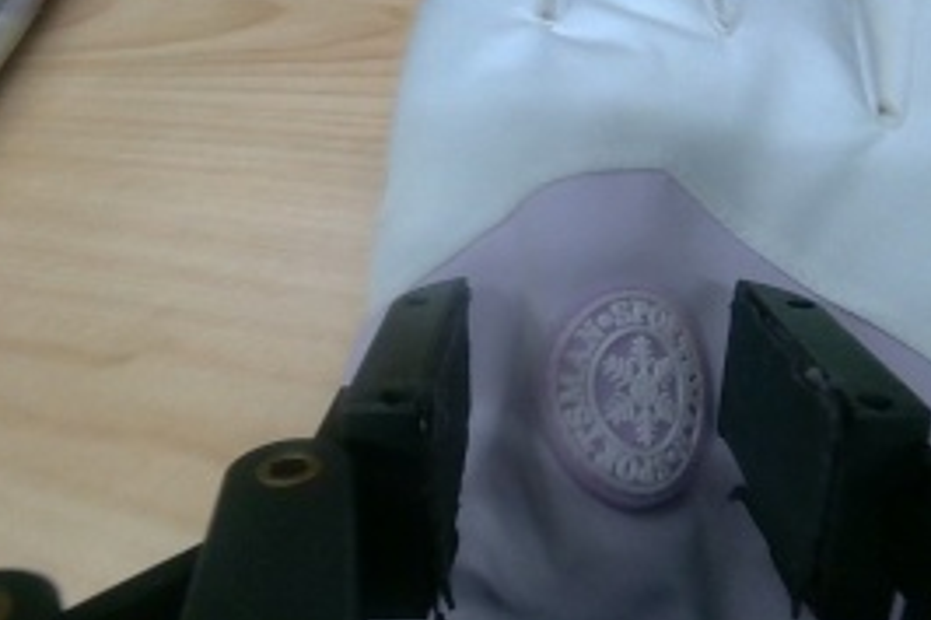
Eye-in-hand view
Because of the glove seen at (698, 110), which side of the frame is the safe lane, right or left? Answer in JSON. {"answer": "left"}
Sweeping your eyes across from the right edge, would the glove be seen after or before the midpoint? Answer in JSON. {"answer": "before"}
